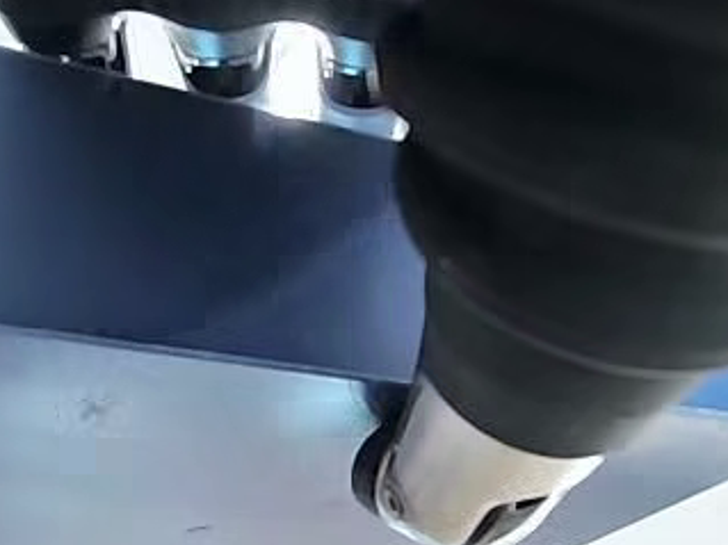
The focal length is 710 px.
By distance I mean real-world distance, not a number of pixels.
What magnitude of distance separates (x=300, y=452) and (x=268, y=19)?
0.065 metres

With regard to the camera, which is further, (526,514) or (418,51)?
(526,514)

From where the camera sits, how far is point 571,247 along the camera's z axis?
0.064m

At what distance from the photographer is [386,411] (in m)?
0.107

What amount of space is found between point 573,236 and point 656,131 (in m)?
0.012

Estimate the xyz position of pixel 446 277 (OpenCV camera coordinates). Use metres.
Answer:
(0.008, 0.001, 0.072)

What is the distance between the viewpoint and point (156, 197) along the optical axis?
0.360ft

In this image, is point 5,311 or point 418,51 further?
point 5,311

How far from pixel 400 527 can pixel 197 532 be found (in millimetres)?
66

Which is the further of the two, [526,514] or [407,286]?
[407,286]

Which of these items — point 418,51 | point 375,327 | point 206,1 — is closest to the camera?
point 418,51

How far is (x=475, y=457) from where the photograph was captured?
84 millimetres

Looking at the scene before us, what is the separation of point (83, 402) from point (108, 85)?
1.96 inches

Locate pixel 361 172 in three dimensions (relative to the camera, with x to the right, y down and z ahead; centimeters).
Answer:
(-0.1, -1.6, 12.4)

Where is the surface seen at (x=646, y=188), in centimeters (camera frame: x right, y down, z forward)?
(2.0, -0.6, 5.6)

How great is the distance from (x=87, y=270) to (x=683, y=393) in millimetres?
77

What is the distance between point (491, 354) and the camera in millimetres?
75

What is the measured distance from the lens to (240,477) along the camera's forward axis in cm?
12.6

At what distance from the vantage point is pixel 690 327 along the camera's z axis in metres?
0.064

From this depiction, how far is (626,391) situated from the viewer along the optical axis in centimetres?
7.2

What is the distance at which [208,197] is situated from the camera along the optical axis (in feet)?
0.369

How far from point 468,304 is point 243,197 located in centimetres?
5.3

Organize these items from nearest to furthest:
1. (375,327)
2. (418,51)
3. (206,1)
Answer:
1. (418,51)
2. (206,1)
3. (375,327)
